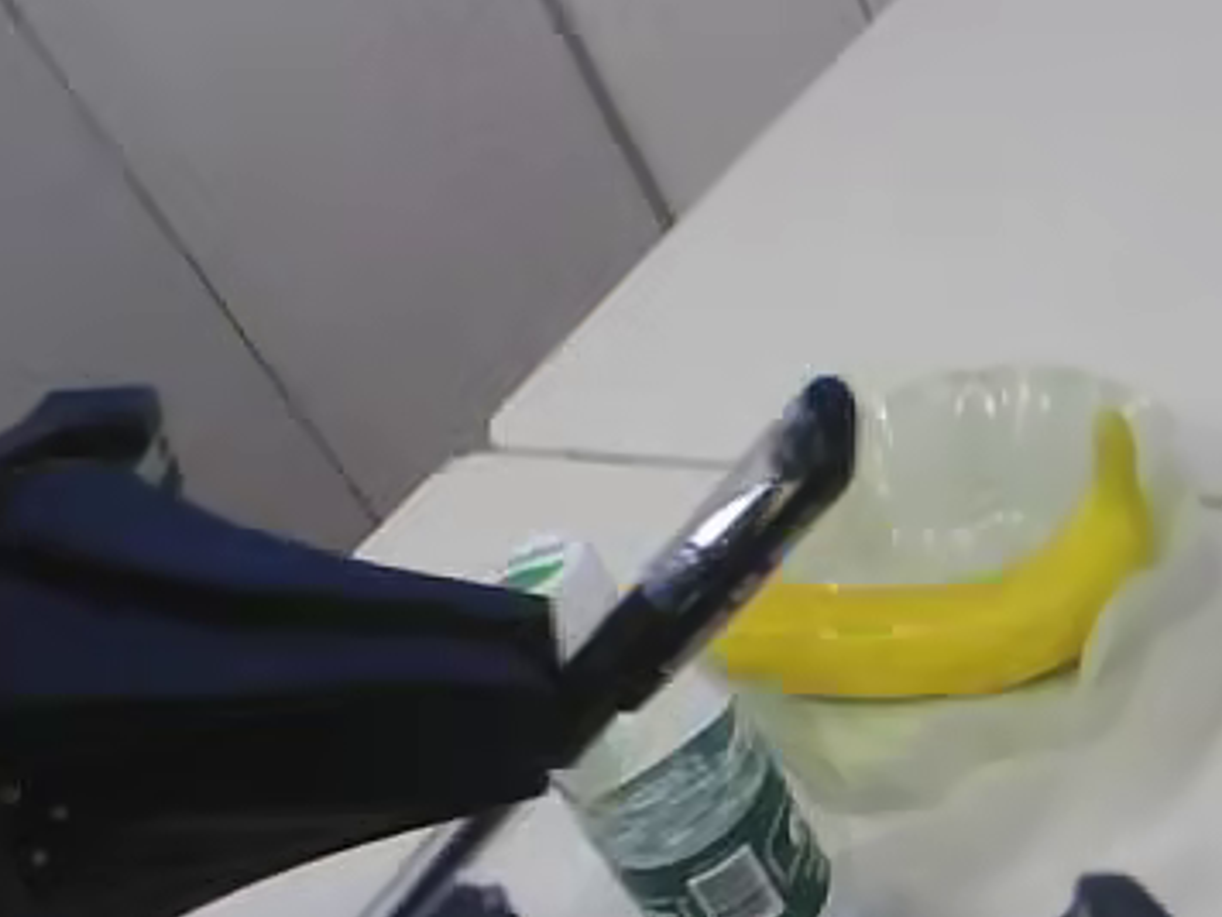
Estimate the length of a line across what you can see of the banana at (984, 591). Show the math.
Real size ≈ 15.2 cm
Edges: (791, 692), (1147, 507)
Apparent size = √((1147 - 791)² + (692 - 507)²) = 401 px
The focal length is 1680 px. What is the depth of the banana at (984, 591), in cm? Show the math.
Distance from the camera = focal length · real size / apparent size = 1680 · 15.2 / 401 = 63.7 cm
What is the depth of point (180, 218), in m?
1.430
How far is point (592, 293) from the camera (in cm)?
170.5
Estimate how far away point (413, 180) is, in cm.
155.0
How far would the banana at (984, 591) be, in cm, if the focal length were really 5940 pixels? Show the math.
Distance from the camera = focal length · real size / apparent size = 5940 · 15.2 / 401 = 225.2 cm
